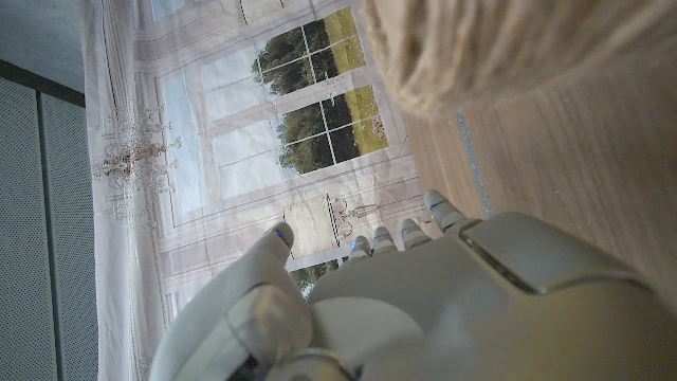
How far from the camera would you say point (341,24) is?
22.7 in
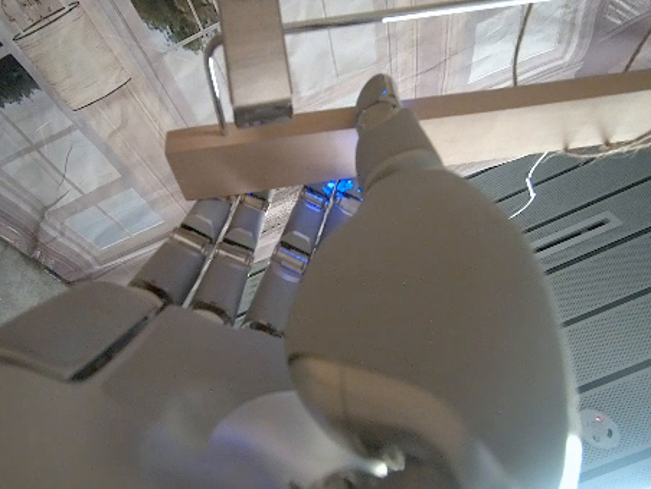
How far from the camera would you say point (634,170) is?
66.1 in
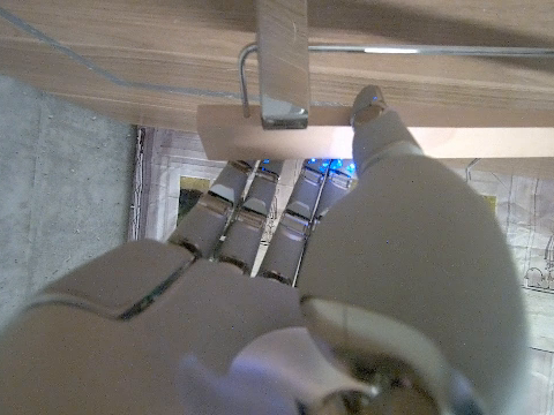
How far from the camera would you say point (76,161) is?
22.7 in
